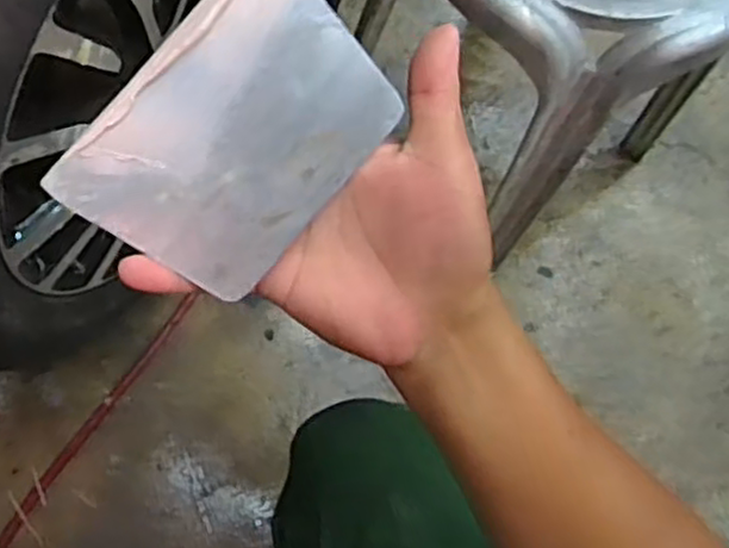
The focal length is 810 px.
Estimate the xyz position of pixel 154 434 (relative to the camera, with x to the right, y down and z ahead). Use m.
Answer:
(-0.260, 0.196, 0.993)

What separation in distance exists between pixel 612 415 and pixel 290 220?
0.850m

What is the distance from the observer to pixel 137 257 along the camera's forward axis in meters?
0.336

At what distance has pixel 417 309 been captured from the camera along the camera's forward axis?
14.32 inches

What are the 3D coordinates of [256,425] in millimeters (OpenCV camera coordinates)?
(-135, 184, 1005)

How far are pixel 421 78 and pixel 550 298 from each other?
0.804 m

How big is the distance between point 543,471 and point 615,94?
1.552 ft

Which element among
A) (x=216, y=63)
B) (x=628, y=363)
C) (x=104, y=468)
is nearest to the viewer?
(x=216, y=63)

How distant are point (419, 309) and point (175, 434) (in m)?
0.704

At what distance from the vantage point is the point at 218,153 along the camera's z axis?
0.342 metres

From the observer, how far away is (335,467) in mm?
673

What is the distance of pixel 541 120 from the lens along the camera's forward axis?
803mm

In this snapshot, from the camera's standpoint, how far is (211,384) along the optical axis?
1.004m

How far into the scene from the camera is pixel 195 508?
3.210 ft

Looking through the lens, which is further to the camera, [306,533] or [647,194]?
[647,194]

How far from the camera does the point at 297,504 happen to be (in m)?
0.707

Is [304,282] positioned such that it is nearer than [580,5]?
Yes

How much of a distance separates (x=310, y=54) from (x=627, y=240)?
0.881 m

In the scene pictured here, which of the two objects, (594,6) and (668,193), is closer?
(594,6)

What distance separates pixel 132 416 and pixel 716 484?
0.697 meters

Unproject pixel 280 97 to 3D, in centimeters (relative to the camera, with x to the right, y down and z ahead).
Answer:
(-3.7, -7.7, 34.4)

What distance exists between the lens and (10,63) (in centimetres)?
48.8

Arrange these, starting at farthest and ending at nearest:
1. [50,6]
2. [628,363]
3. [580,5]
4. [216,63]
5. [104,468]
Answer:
1. [628,363]
2. [104,468]
3. [580,5]
4. [50,6]
5. [216,63]
